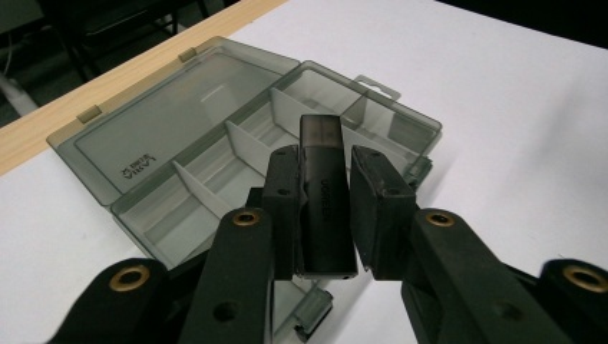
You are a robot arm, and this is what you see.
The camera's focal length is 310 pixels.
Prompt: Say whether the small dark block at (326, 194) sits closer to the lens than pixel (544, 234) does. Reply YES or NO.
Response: YES.

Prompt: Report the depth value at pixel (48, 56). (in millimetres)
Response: About 1498 millimetres.

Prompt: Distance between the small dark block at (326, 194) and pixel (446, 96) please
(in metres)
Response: About 0.256 metres.

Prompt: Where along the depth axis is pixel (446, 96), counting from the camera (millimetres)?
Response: About 303 millimetres.

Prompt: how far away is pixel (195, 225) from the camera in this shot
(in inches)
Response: About 8.9 inches.

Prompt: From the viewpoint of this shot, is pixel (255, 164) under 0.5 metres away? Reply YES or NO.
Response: YES.

